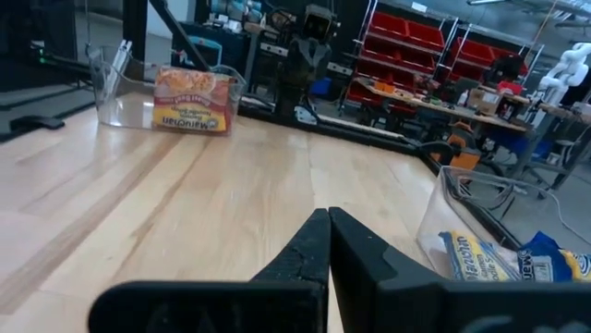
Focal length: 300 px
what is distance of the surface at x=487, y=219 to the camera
490 mm
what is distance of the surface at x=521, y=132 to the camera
3152 mm
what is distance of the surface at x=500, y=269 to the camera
326 mm
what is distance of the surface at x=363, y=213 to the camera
445 mm
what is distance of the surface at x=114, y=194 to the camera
342 mm
